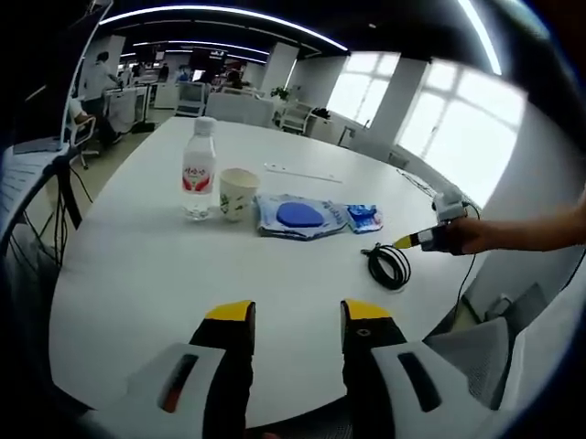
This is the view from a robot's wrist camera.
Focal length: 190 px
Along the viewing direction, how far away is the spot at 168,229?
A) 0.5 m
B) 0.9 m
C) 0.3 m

C

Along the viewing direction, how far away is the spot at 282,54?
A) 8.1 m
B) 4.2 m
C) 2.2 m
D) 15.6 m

B

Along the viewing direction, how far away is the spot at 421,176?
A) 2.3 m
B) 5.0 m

A

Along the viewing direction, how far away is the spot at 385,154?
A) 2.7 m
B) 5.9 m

A

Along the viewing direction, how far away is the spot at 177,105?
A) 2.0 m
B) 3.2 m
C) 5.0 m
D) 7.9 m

A

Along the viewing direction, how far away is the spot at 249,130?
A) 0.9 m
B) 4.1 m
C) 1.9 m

A

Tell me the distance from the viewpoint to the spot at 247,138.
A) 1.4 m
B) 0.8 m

B

